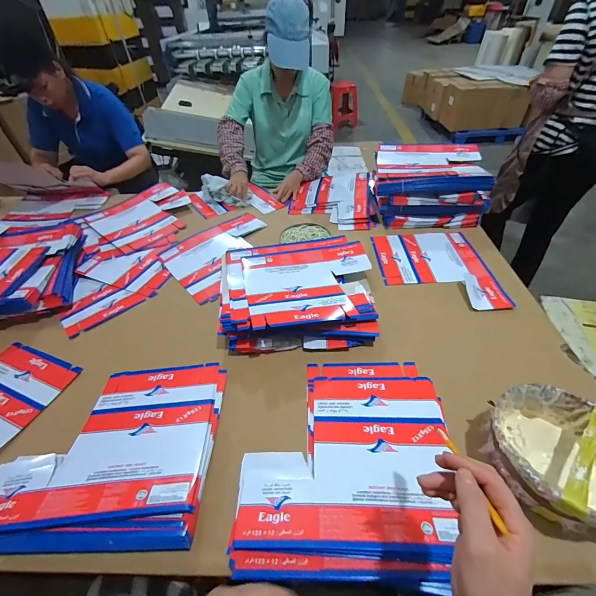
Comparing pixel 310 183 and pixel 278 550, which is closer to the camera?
pixel 278 550

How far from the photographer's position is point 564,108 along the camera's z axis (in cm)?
112.0

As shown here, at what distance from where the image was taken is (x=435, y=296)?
32.29 inches

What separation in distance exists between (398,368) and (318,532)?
35.0 cm

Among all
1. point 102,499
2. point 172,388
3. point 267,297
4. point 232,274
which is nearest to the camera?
point 102,499

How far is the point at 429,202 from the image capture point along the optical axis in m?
1.00

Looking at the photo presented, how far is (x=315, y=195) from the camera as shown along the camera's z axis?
123.9 centimetres

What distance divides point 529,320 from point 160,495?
0.81 meters

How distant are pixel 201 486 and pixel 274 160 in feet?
4.41

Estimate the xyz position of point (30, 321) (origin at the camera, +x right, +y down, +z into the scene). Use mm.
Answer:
(-730, 63, 837)

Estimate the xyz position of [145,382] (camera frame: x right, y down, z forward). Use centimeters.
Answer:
(-33.3, 18.4, 67.0)

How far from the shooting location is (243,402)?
0.63 m

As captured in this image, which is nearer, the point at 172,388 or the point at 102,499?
the point at 102,499

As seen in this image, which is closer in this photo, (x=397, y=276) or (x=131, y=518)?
(x=131, y=518)

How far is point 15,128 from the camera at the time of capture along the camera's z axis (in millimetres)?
2013

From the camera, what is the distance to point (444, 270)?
87.4 centimetres

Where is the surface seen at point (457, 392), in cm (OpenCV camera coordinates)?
(32.9, 19.4, 63.4)

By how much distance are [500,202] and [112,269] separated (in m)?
1.67

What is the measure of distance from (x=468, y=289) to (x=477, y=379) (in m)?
0.26

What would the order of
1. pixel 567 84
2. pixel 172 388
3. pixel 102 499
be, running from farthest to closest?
pixel 567 84 → pixel 172 388 → pixel 102 499

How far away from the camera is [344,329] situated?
0.70m

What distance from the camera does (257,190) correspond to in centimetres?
128.9

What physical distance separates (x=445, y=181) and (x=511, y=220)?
3.136 feet
